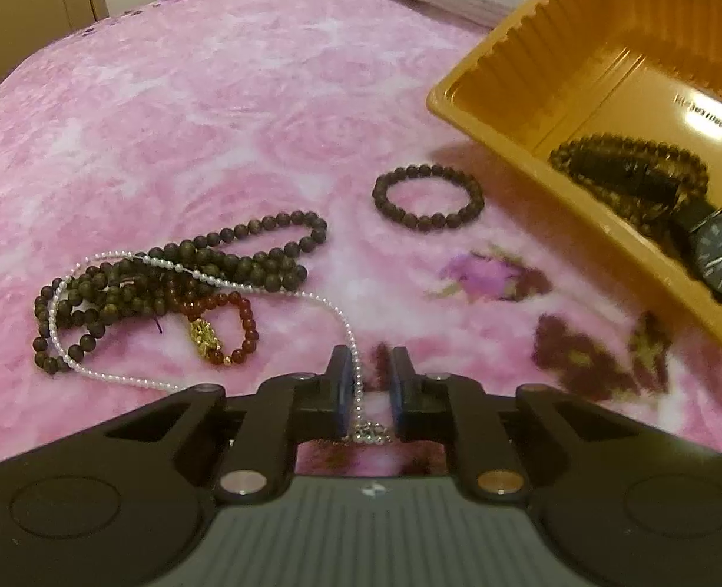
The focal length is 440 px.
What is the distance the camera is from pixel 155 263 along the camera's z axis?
0.18m

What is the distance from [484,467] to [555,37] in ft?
0.97

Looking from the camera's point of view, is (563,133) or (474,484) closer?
(474,484)

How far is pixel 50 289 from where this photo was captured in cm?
19.7

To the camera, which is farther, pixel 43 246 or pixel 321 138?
pixel 321 138

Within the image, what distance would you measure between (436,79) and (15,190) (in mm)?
409

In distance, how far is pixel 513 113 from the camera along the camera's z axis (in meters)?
0.27

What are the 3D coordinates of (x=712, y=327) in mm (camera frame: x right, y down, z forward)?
(132, 17, 126)

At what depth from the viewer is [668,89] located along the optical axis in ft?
0.71

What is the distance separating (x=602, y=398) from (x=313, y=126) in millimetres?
278

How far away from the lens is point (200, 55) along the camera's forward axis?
50.6cm

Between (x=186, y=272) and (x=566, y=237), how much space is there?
186 mm

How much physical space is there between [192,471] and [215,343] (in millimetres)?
105

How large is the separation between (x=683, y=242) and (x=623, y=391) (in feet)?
0.28

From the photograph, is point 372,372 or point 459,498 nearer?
point 459,498

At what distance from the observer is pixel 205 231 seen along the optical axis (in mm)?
234

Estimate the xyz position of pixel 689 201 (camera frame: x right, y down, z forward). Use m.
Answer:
(0.167, -0.042, 0.172)

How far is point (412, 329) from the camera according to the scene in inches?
6.94

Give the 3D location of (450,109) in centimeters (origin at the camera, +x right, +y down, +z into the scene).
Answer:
(5.4, -11.1, 24.5)

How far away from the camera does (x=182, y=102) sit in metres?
0.39

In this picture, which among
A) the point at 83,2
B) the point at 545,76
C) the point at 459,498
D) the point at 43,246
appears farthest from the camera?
the point at 83,2

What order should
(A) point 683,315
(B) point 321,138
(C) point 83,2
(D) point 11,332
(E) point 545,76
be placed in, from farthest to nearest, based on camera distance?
(C) point 83,2
(B) point 321,138
(E) point 545,76
(D) point 11,332
(A) point 683,315

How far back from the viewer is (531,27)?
240mm
